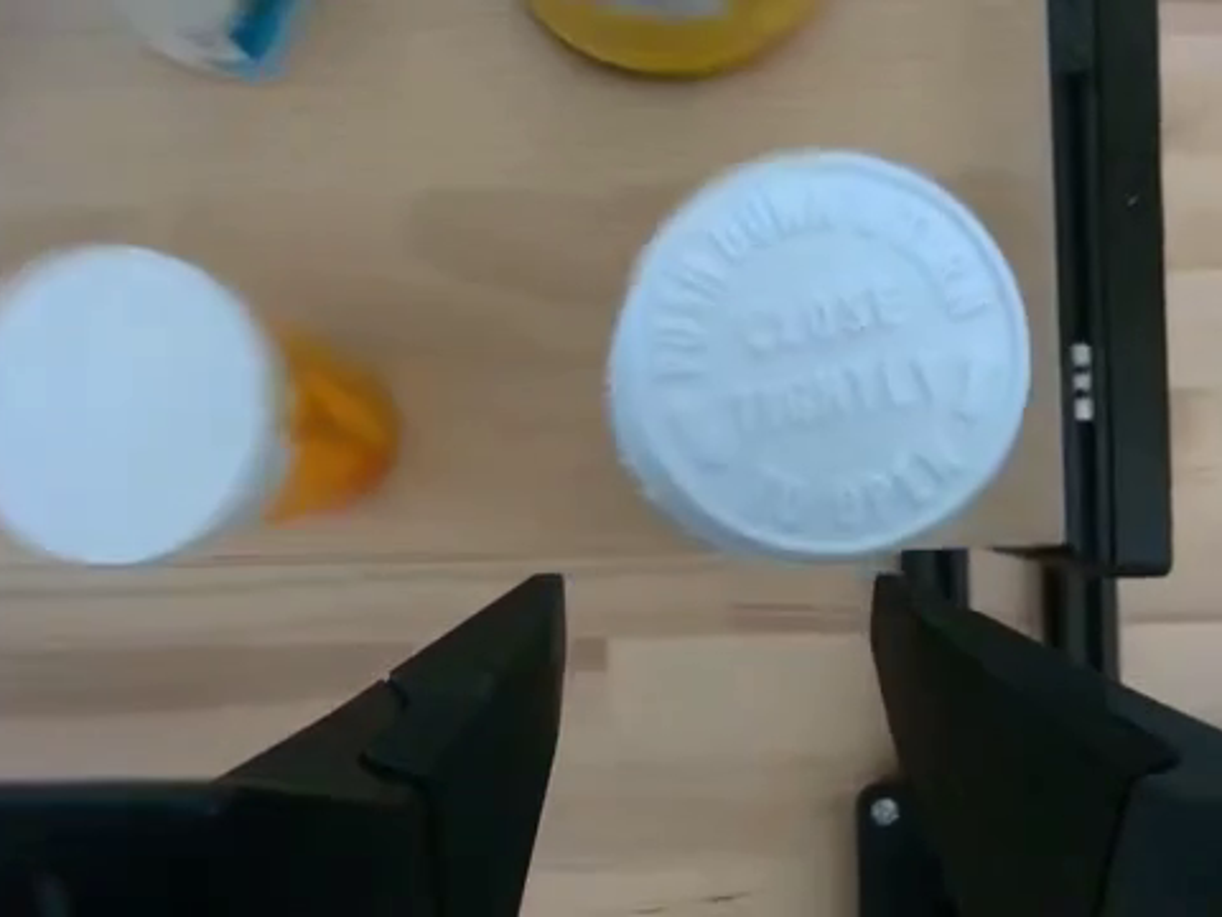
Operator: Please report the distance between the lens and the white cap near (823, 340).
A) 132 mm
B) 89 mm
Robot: B
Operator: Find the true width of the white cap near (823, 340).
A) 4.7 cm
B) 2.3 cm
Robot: A
